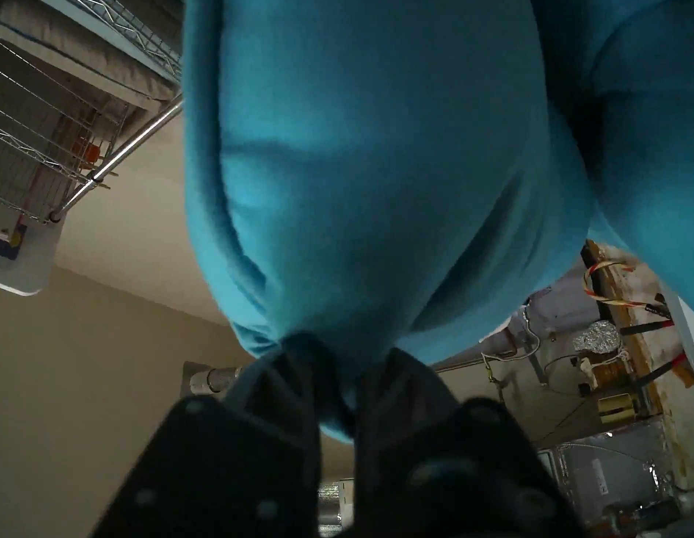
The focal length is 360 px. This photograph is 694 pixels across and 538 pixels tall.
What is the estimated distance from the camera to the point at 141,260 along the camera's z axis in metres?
1.967

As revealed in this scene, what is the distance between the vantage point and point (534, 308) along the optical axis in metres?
1.689

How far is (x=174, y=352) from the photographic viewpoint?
2.478 meters

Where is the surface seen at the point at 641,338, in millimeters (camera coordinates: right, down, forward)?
(1130, 279, 1248)

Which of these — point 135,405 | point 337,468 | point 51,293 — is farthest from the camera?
point 337,468

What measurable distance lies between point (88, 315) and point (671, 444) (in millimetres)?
2963

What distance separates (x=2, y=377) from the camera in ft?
4.896

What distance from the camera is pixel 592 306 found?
63.10 inches

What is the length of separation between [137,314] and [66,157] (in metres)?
1.618

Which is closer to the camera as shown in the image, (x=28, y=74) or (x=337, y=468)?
(x=28, y=74)

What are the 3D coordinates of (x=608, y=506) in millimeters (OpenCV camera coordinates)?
(1057, 979, 1247)

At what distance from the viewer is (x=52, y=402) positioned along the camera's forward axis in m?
1.696

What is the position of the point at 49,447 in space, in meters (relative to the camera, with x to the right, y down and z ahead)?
(-1.552, 0.961, 1.603)

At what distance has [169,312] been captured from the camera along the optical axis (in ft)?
8.330

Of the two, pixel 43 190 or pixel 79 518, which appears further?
pixel 79 518

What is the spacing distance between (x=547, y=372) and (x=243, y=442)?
7.284ft

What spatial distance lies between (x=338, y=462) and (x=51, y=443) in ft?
6.055

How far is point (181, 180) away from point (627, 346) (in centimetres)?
202.3

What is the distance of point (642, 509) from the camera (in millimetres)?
1153

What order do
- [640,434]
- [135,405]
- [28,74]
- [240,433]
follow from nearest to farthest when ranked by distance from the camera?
1. [240,433]
2. [28,74]
3. [640,434]
4. [135,405]

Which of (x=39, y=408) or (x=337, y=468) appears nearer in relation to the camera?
(x=39, y=408)

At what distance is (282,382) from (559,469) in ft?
5.679

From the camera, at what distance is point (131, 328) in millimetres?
2254
